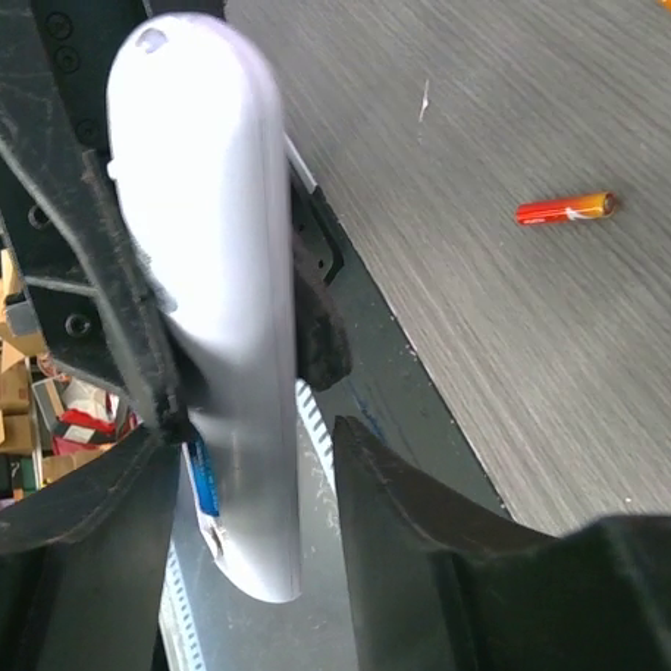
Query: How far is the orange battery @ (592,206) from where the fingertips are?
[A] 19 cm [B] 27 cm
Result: [A]
